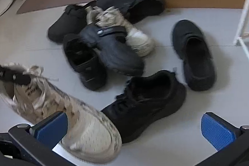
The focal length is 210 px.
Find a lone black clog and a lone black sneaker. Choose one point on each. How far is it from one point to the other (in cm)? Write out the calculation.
Lone black clog: at (195, 54), depth ~ 60.9 cm
Lone black sneaker: at (147, 101), depth ~ 49.6 cm
Gap in the image plane ~ 19.1 cm
Depth gap = 60.9 - 49.6 = 11.3 cm
Distance = sqrt(gap in the image plane**2 + depth gap**2) = sqrt(19.1**2 + 11.3**2) = 22.2 cm
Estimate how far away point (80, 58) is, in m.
0.674
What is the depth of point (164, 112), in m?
0.549
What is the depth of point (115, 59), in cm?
60.1
